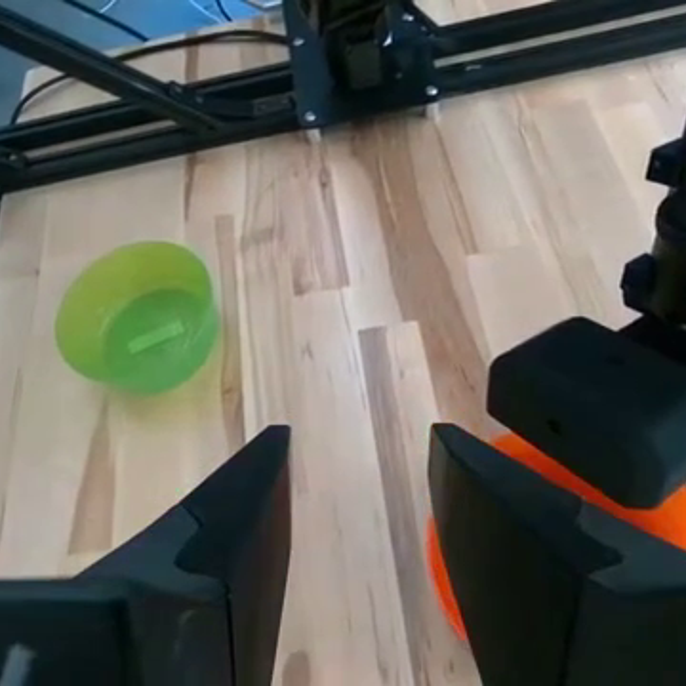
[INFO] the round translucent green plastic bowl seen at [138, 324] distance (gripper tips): 404 mm.
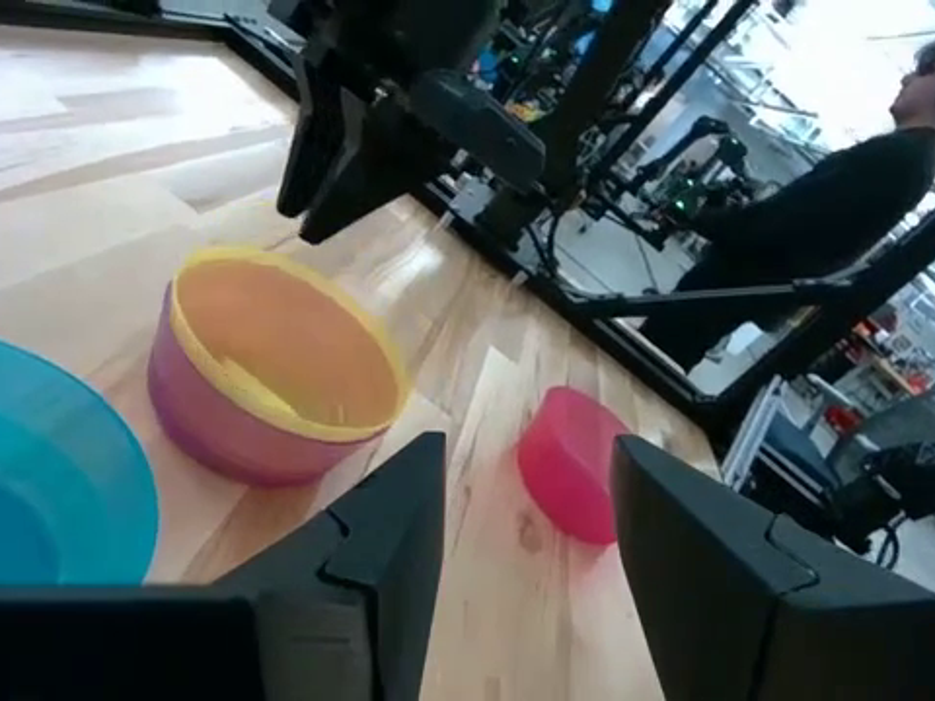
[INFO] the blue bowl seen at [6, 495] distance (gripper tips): 200 mm.
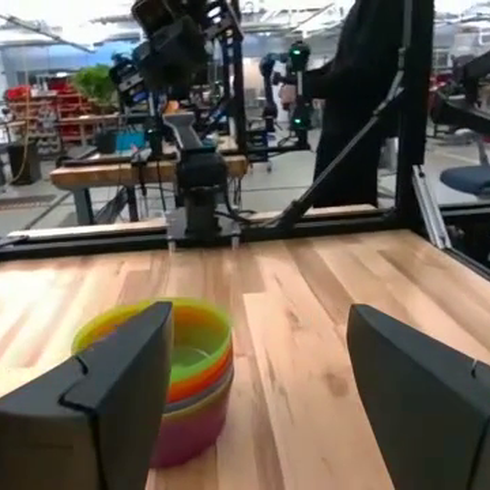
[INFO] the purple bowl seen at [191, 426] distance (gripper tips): 219 mm.
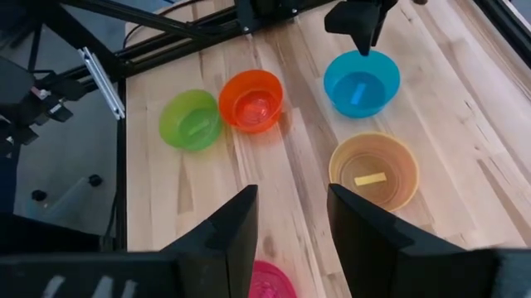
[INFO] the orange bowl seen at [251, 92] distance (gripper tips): 436 mm.
